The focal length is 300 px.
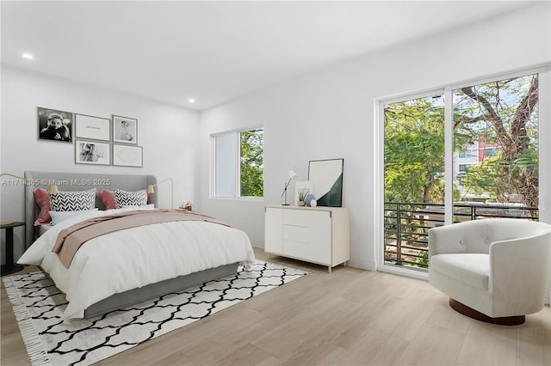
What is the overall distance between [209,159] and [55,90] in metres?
2.52

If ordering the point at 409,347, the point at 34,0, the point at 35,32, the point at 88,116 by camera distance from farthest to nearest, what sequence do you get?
the point at 88,116 > the point at 35,32 > the point at 34,0 > the point at 409,347

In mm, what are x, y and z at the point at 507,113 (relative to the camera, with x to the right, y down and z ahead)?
(2163, -646, 2762)

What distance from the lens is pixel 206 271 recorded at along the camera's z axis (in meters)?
2.84

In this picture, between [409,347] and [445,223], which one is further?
[445,223]

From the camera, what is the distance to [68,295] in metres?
2.04

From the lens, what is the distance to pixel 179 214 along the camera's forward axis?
126 inches

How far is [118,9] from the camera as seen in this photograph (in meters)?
2.57

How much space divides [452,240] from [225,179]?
3922 millimetres

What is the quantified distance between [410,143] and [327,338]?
2381mm

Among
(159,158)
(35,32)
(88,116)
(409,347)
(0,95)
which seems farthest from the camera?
(159,158)

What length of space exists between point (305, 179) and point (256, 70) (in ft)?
5.28

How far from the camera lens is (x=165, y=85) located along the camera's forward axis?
4457 mm

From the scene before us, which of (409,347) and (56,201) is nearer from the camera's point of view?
(409,347)

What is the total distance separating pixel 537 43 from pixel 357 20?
151 centimetres

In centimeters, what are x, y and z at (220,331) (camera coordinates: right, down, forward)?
(-37, 100, 200)

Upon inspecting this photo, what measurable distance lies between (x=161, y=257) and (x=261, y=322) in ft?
3.22

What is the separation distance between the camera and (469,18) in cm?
272

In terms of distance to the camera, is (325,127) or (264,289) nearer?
(264,289)

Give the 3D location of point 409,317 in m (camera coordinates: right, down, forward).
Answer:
(1.00, 1.00, 2.20)

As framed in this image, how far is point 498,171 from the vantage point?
2779mm

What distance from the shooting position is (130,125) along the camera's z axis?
485 cm

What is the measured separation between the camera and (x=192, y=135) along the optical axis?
5.76 m
